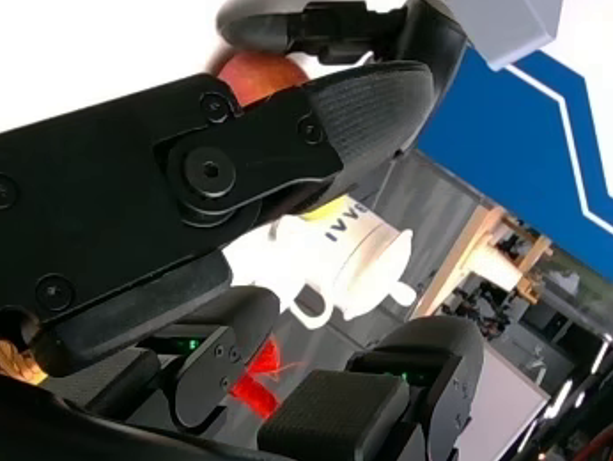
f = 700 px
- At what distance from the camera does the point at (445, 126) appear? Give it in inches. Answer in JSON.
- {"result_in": 49.8}
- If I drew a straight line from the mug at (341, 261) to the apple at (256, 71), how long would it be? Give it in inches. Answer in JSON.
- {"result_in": 7.5}
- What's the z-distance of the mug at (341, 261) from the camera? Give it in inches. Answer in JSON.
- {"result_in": 21.8}
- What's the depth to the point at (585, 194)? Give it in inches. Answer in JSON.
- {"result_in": 45.9}
